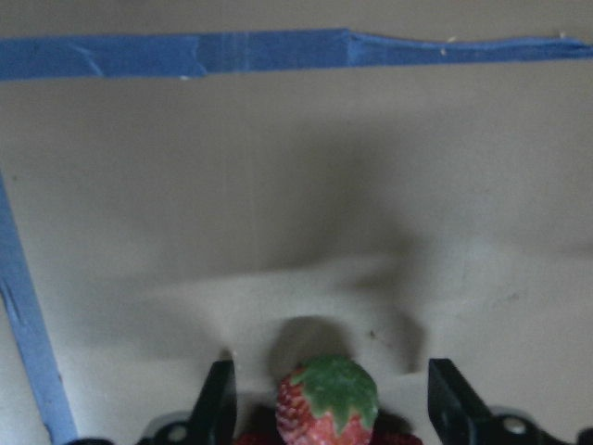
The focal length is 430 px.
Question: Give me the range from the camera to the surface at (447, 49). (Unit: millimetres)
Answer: About 116mm from the camera.

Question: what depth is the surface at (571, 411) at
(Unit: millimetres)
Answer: Depth: 166mm.

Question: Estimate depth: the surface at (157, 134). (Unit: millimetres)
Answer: It's about 116mm away.

